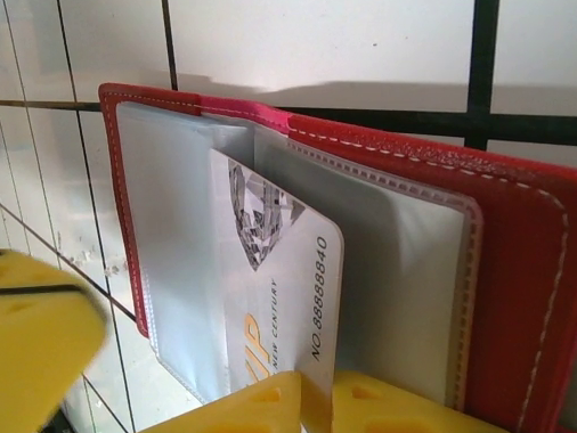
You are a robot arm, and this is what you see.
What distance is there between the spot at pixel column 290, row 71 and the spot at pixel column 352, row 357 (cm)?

6.3

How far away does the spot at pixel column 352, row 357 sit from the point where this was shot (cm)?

8.7

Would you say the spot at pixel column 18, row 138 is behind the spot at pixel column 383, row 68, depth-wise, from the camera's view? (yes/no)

Yes.

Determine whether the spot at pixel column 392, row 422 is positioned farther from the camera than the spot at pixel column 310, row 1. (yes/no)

No.

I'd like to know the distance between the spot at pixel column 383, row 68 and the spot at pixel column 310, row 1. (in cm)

2.3

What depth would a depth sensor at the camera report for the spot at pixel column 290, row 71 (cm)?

10.1

